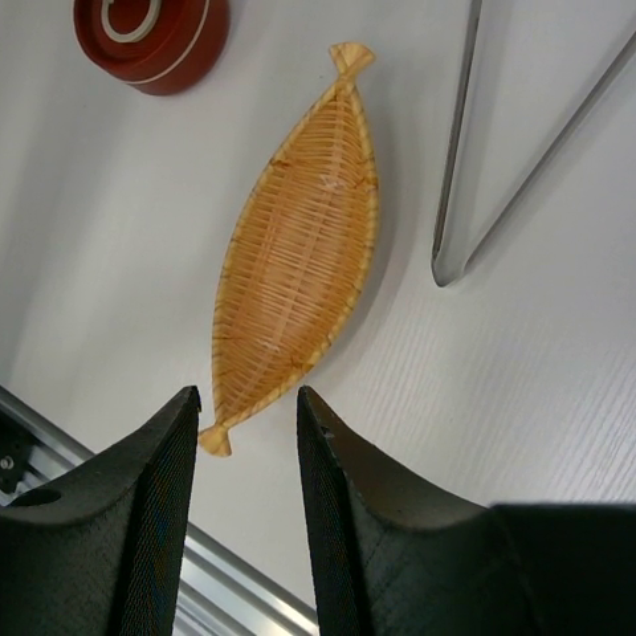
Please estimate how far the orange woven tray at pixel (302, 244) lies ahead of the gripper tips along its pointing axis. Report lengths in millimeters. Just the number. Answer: 214
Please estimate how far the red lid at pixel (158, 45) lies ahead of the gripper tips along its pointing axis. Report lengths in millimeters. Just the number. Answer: 327
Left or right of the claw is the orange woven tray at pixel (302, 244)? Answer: right
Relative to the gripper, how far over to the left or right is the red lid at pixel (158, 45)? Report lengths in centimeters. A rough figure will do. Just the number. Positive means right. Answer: -7
